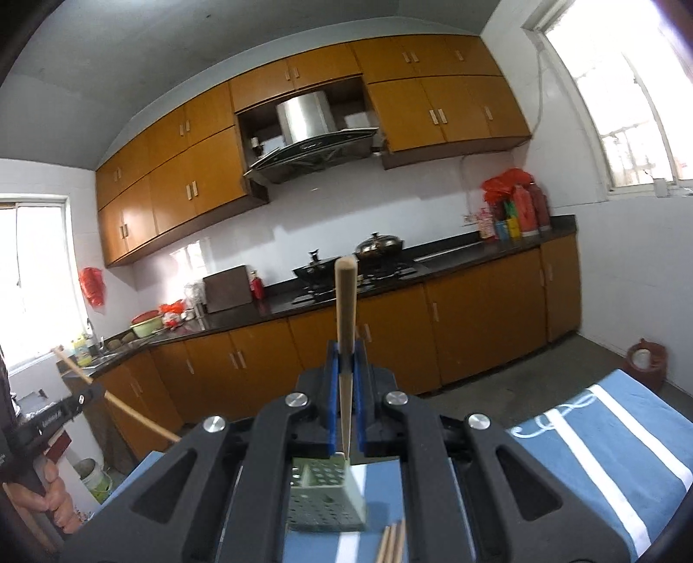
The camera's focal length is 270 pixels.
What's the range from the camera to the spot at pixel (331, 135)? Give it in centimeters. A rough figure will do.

135

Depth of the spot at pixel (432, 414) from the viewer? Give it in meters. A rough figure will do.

0.07

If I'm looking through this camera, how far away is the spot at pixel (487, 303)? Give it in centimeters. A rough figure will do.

135

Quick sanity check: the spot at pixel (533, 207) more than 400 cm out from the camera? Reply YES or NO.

NO

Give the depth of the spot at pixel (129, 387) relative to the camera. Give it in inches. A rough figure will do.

47

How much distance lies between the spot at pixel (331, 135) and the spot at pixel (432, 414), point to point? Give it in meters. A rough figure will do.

1.56

